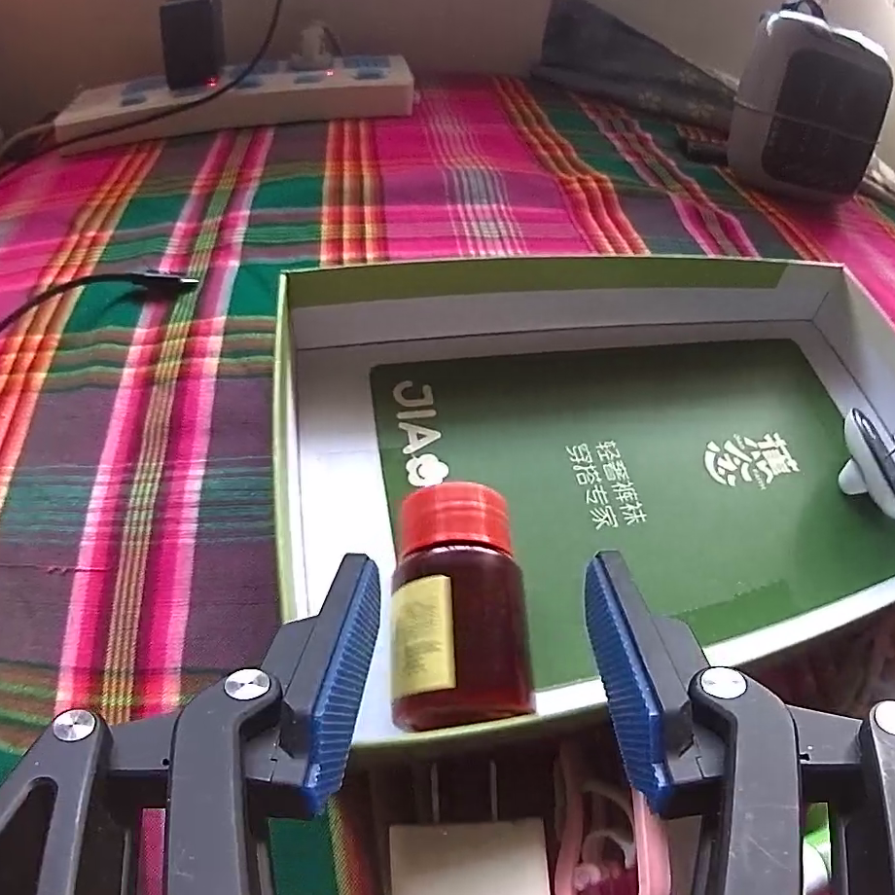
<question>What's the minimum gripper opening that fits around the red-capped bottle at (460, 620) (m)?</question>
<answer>0.028 m.</answer>
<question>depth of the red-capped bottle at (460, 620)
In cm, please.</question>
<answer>11.4 cm.</answer>
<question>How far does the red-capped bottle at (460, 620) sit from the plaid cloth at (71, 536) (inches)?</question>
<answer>4.9 in.</answer>
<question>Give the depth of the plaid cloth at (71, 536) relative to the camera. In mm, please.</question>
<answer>150 mm.</answer>
